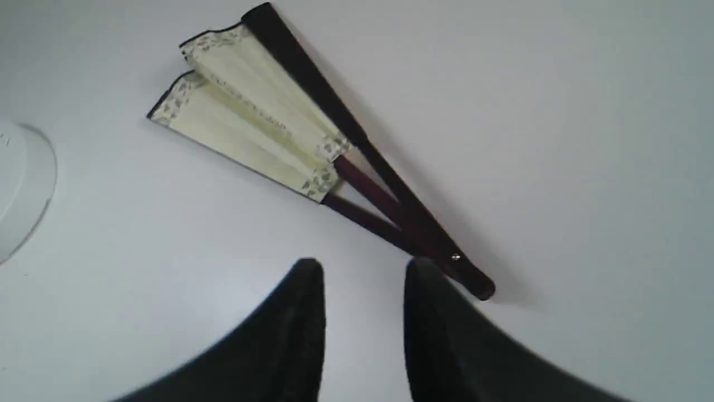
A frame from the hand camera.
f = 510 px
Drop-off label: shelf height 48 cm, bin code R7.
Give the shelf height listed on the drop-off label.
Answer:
The shelf height on the label is 48 cm.
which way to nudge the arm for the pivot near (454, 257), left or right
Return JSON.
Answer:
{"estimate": "right"}
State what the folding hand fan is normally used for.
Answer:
It is waved by hand to move air and cool a person down.
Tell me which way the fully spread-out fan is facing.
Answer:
The fan isn't fully spread out; it is only partly open, with much of it still folded together.
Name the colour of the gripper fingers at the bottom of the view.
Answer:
Black
